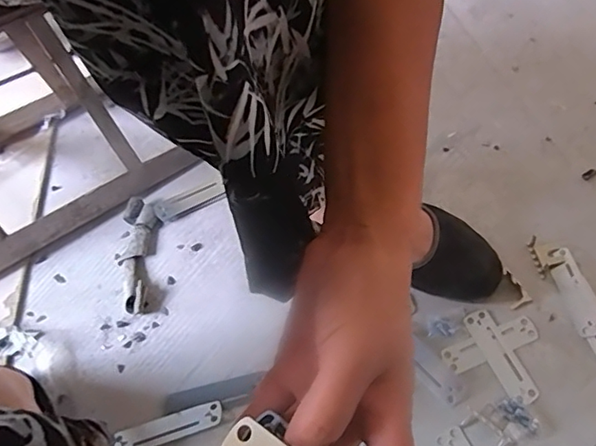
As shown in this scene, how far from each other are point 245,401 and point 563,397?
0.292 metres

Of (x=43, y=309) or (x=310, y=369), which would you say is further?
(x=43, y=309)

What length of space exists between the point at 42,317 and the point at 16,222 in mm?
186

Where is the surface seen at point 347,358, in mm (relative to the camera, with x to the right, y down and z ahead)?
(23, 59, 221)

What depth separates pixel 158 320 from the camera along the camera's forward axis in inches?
22.16

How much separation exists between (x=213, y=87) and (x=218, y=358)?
370mm

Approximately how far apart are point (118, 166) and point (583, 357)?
0.599 m

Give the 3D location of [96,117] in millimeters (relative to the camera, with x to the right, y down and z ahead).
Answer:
(-229, -125, 633)

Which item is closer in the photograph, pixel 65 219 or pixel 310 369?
pixel 310 369

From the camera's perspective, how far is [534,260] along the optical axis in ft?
1.653

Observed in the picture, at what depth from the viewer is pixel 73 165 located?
0.721 metres

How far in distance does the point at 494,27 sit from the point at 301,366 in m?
0.676

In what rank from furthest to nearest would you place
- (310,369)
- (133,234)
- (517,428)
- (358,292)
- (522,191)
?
(133,234)
(522,191)
(517,428)
(310,369)
(358,292)

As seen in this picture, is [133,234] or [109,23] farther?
[133,234]

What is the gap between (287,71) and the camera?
0.282 metres

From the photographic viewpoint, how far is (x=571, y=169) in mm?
557

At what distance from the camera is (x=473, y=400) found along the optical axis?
1.451 ft

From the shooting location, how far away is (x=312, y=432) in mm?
221

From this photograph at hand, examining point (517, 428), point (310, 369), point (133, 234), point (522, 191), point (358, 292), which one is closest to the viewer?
point (358, 292)

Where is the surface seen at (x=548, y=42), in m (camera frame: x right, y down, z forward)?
(0.373, -0.270, 0.690)

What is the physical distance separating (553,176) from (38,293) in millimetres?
600

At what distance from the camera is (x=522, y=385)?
0.441 meters

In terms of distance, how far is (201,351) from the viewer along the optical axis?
535 millimetres
